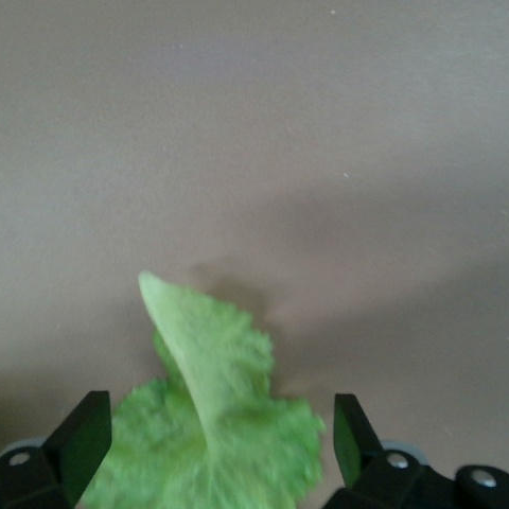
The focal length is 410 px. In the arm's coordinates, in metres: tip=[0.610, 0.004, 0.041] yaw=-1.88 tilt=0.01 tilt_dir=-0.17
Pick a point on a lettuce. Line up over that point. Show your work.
Lettuce: at (214, 423)
Where the gripper would land: (228, 387)
Error right in the picture ≈ -0.007 m
Error up in the picture ≈ -0.018 m
Picture right, in the arm's axes = (cos(yaw), sin(yaw)) = (cos(-1.88), sin(-1.88)) = (-0.304, -0.953)
Picture up, in the arm's axes = (-sin(yaw), cos(yaw)) = (0.953, -0.304)
Move = error right × picture right + error up × picture up = -0.007 × (-0.304, -0.953) + (-0.018) × (0.953, -0.304) = (-0.015, 0.012) m
Target = tip + move = (0.610, 0.004) + (-0.015, 0.012) = (0.595, 0.016) m
Length of the move = √((-0.015)² + 0.012²) = 0.019 m
Lined up before moving (within 0.02 m)? 0.019 < 0.02, so yes
